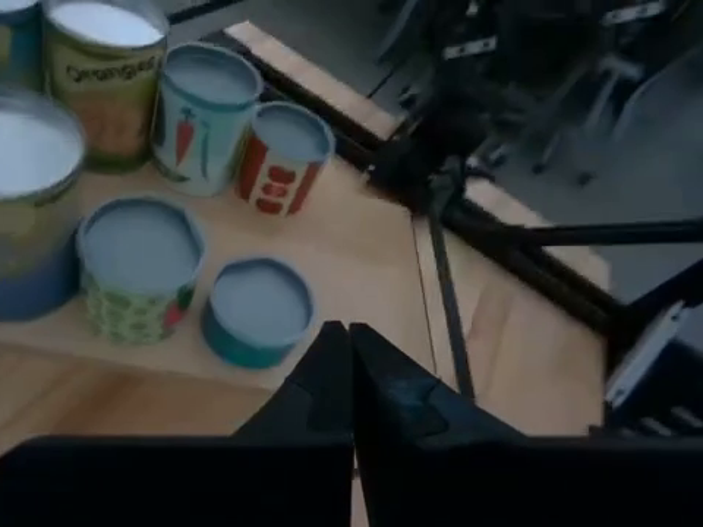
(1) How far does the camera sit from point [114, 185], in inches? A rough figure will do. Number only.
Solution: 12
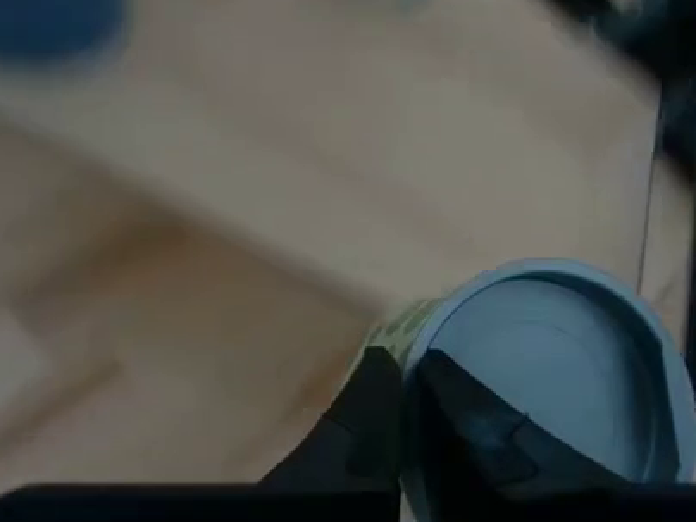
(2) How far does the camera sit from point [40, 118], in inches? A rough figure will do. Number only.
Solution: 7
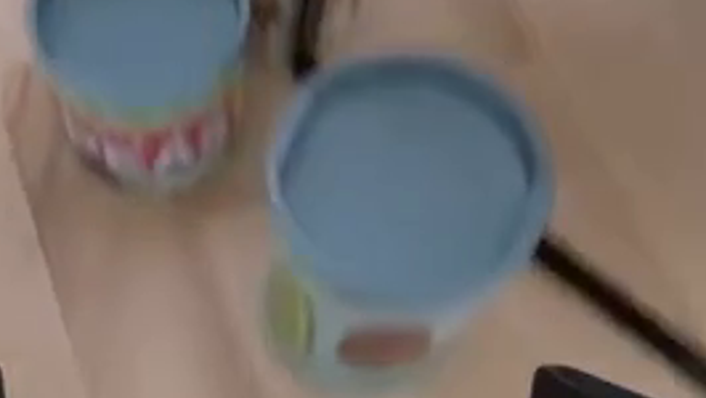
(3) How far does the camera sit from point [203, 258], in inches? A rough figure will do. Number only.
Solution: 11
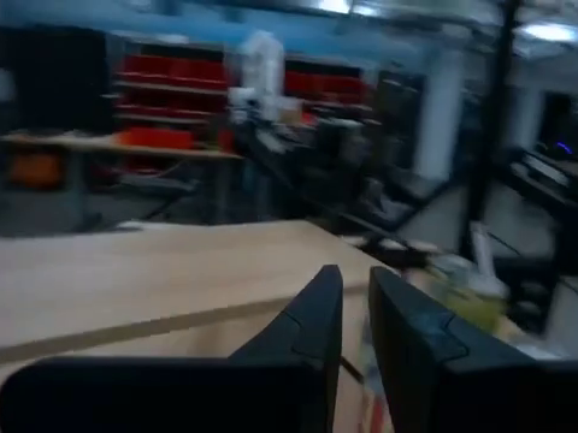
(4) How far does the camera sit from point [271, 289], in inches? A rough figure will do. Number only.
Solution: 13
